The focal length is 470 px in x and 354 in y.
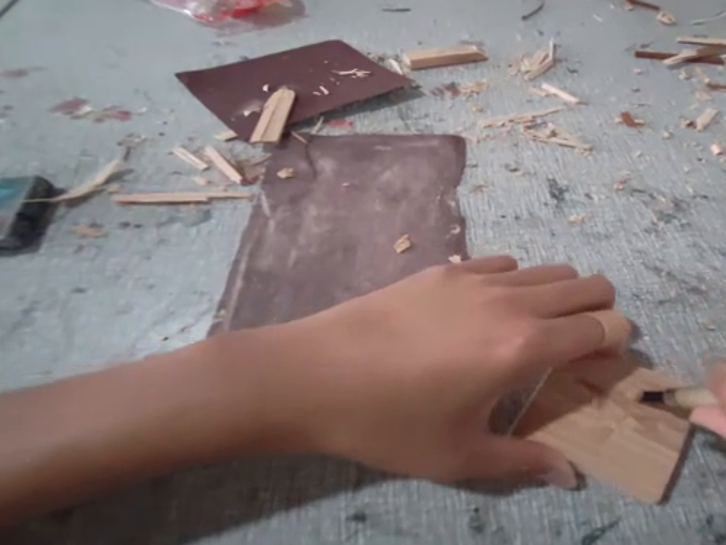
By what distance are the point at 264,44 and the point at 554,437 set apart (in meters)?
0.451

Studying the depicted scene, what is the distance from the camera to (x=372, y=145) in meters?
0.336

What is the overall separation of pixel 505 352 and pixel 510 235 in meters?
0.141

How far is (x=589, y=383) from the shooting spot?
20.7cm

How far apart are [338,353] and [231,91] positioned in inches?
12.56

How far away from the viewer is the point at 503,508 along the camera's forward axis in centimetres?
20.5

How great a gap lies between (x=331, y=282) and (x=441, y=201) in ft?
0.304

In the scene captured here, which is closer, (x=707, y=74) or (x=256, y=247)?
(x=256, y=247)

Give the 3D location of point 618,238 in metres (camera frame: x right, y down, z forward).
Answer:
(0.155, -0.026, 0.264)

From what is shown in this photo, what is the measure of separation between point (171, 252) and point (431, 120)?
0.668 ft

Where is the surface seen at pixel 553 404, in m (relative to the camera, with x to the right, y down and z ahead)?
(0.083, 0.079, 0.206)

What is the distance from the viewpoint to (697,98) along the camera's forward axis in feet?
1.062

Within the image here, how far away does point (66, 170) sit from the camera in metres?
0.361

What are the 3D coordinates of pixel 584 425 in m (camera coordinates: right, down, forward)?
(0.095, 0.091, 0.199)

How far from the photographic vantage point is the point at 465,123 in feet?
1.117

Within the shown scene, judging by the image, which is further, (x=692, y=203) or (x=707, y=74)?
(x=707, y=74)

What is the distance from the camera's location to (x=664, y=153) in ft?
0.968

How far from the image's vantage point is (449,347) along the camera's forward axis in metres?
0.165

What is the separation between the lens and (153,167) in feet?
1.160

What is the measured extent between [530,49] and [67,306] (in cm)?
41.3
